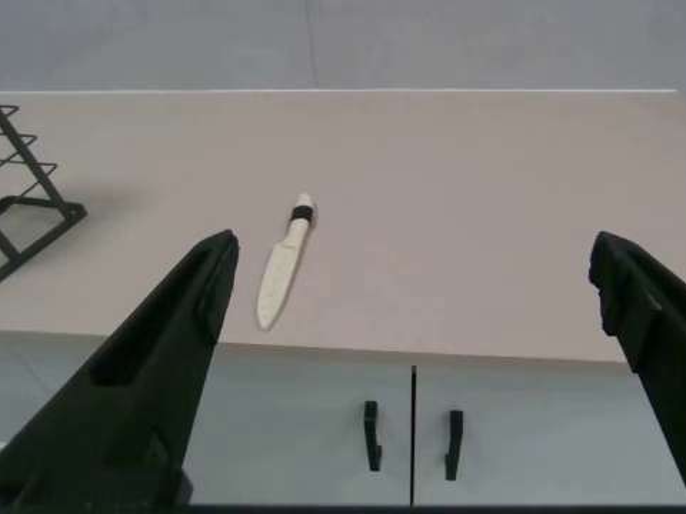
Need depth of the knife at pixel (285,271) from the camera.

Roughly 42.0 cm from the viewpoint.

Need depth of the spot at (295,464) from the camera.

Roughly 53.9 cm from the viewpoint.

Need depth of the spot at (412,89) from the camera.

Roughly 70.1 cm from the viewpoint.

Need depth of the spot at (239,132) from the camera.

Roughly 62.9 cm from the viewpoint.

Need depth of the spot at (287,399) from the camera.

Roughly 44.7 cm from the viewpoint.

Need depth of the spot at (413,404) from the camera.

Roughly 43.1 cm from the viewpoint.

